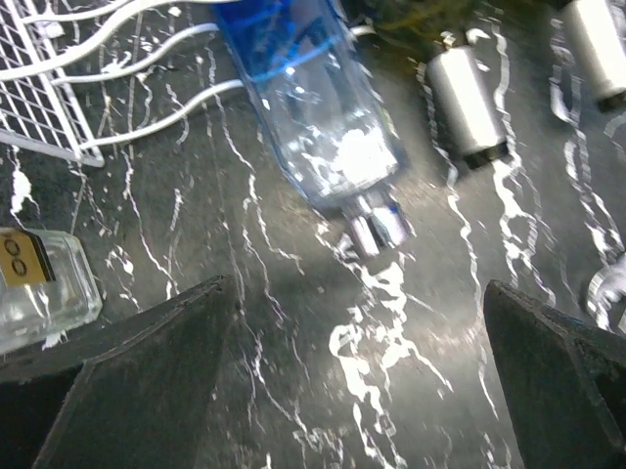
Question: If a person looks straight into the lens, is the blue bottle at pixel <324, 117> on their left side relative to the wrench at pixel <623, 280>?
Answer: no

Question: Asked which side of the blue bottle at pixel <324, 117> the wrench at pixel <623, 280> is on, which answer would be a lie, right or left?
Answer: left

